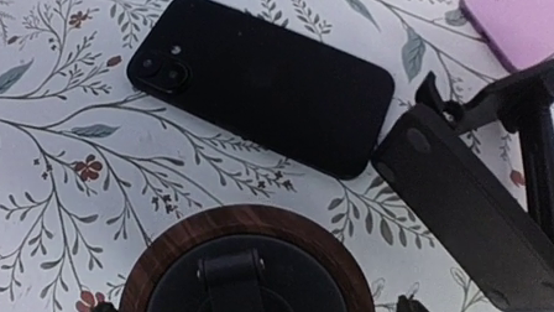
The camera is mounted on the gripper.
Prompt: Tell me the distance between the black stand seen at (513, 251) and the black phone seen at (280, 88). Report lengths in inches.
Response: 5.7 inches

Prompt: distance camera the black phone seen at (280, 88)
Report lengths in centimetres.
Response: 23.3 centimetres

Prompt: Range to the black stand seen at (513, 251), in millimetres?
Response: 146 millimetres

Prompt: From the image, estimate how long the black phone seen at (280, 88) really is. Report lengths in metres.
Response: 0.146 metres

